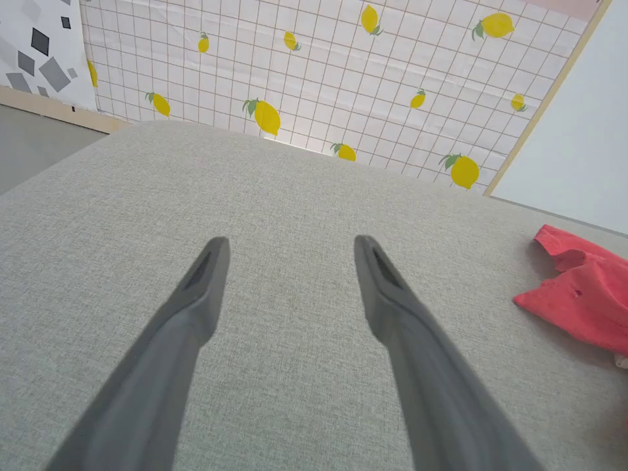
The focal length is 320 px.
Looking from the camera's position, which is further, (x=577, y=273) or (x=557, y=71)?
(x=557, y=71)

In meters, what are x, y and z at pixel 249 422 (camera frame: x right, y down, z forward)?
(-0.034, 0.100, 0.168)

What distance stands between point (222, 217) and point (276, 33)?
0.70 m

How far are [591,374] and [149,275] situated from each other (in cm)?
32.8

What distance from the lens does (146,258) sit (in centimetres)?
22.8

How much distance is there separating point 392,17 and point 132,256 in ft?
2.63

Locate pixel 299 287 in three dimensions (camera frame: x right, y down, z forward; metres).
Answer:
(-0.011, 0.038, 0.238)

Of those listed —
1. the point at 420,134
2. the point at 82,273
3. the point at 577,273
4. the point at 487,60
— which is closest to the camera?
the point at 82,273

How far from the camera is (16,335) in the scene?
167mm

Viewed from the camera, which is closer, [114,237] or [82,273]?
[82,273]

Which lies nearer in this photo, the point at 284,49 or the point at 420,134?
the point at 284,49

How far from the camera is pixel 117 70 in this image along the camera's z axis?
868 millimetres

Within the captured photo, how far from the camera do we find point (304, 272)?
0.25 meters

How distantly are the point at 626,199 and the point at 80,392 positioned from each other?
1506 mm

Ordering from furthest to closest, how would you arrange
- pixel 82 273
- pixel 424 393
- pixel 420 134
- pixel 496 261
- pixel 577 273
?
1. pixel 420 134
2. pixel 496 261
3. pixel 577 273
4. pixel 82 273
5. pixel 424 393

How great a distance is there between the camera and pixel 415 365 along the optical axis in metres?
0.07

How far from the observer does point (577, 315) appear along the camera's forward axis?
25.0 centimetres

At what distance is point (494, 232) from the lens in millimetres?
372

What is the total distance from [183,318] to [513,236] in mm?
395

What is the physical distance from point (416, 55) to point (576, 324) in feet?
2.42

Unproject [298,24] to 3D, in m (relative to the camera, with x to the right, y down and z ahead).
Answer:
(-0.036, -0.523, 0.760)

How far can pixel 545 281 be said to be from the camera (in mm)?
280

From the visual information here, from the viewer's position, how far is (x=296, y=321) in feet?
0.71
